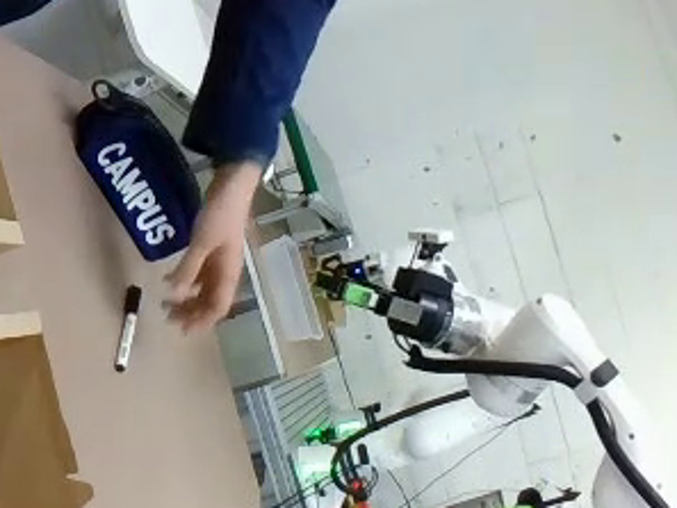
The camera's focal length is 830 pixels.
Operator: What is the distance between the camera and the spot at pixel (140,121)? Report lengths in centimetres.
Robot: About 93.0 cm.
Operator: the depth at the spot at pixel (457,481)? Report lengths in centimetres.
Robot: The spot at pixel (457,481) sits about 343.9 cm away.
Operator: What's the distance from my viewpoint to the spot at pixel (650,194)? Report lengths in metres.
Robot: I'd say 3.642 m.
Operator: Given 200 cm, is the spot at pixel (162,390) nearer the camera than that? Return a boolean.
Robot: true
